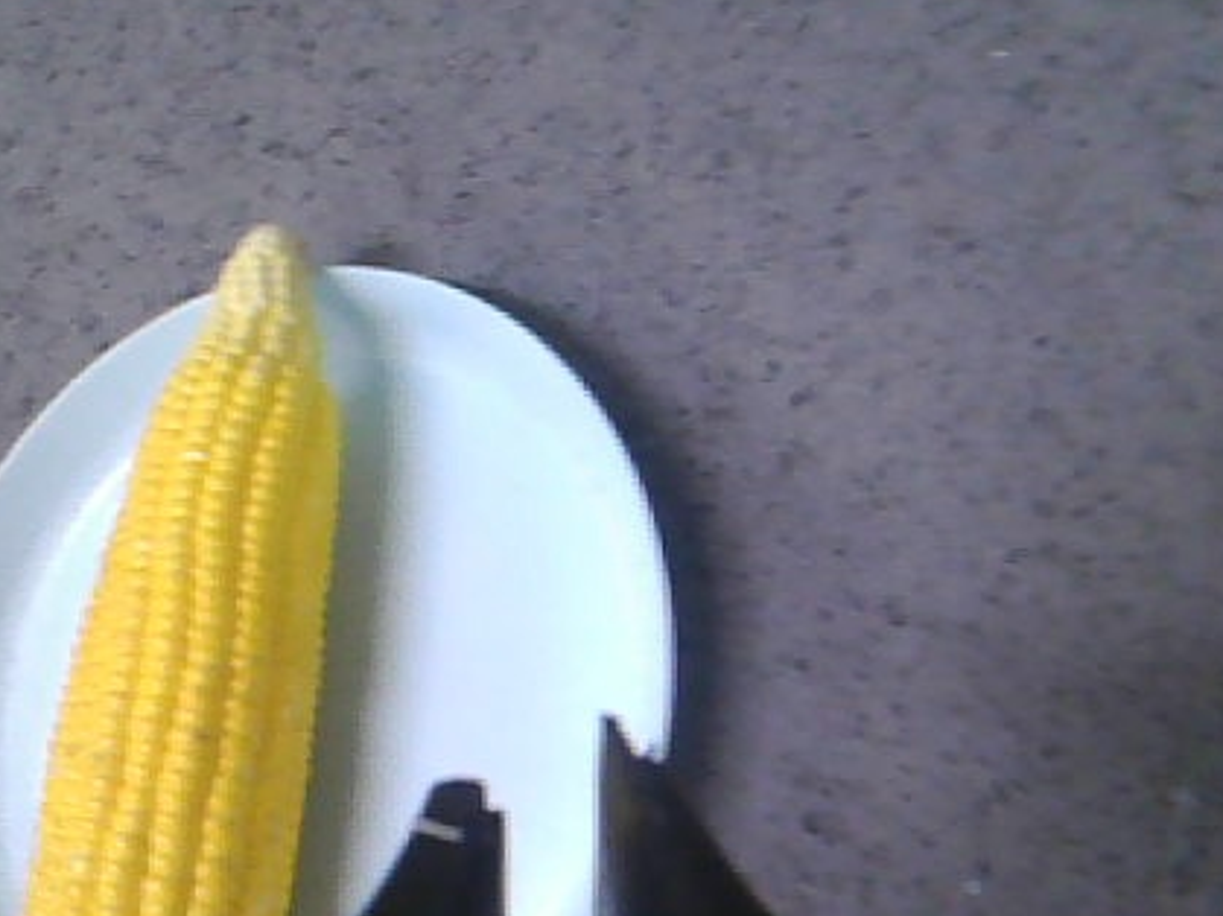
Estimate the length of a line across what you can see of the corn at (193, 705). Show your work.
True size ≈ 4.6 cm
Opposite edges: (72, 680), (309, 729)
Size in the image = √((309 − 72)² + (729 − 680)²) = 242 px
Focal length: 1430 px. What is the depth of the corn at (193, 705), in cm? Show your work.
Distance = focal length × true size ÷ size in the image = 1430 × 4.6 ÷ 242 = 27.2 cm
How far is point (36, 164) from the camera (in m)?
0.387
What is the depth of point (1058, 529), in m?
0.251
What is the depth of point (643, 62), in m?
0.314
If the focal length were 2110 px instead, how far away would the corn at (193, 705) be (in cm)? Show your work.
Distance = focal length × true size ÷ size in the image = 2110 × 4.6 ÷ 242 = 40.1 cm
